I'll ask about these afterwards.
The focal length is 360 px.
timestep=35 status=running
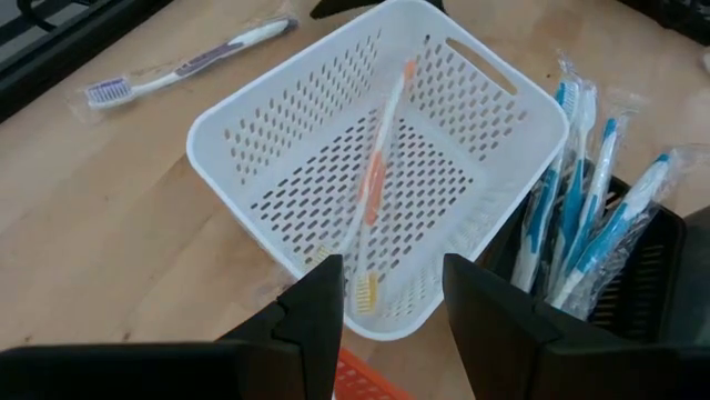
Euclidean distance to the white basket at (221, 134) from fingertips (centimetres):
13.0
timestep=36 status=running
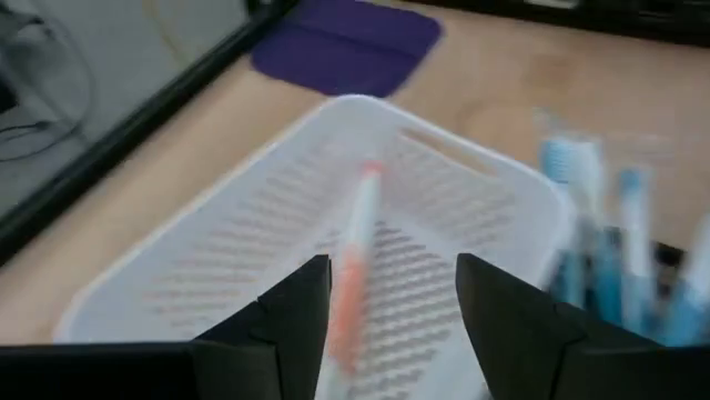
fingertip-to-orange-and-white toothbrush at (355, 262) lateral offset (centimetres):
1.2 left
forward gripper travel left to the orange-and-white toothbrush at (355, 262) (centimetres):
11.3
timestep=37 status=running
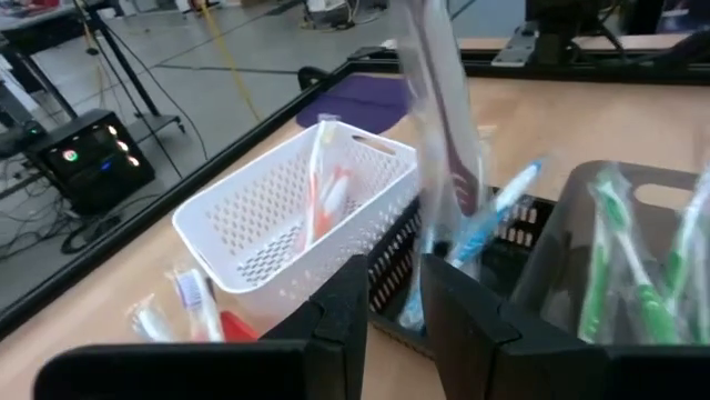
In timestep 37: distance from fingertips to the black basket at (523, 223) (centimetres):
23.0
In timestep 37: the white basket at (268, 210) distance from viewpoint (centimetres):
38.9
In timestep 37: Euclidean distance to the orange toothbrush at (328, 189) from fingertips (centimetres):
27.8
